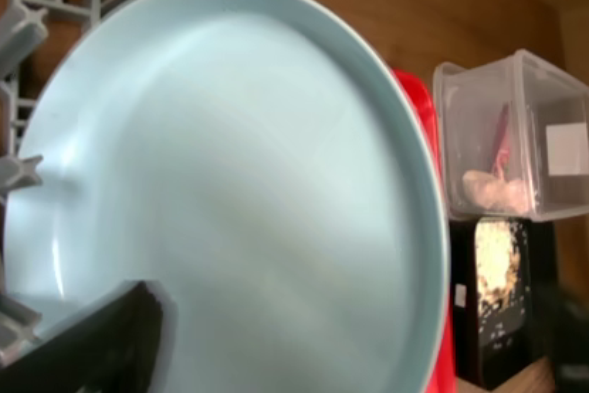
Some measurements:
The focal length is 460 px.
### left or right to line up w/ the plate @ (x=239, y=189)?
left

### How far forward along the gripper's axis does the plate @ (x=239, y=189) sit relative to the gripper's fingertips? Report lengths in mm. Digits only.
80

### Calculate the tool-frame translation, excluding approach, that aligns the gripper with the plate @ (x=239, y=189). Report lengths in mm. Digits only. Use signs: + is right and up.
[-43, -22]

